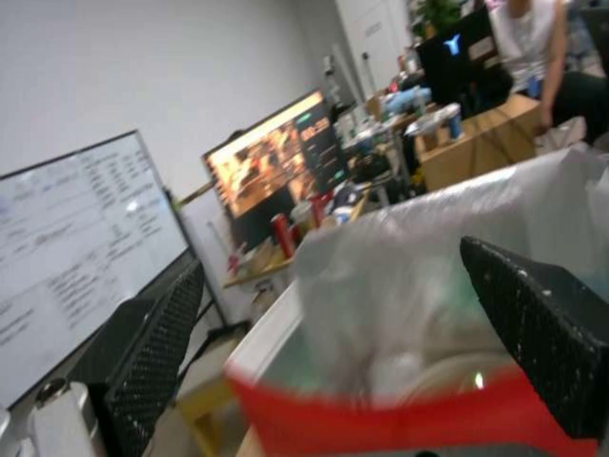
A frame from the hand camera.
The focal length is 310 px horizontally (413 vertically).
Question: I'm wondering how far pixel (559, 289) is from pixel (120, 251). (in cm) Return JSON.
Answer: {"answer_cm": 255.0}

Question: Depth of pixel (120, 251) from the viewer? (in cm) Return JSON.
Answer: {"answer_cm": 222.1}

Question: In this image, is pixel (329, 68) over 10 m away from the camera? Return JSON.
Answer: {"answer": false}

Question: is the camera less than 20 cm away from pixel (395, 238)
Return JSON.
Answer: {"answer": false}

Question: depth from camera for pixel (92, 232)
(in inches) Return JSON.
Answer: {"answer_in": 81.9}

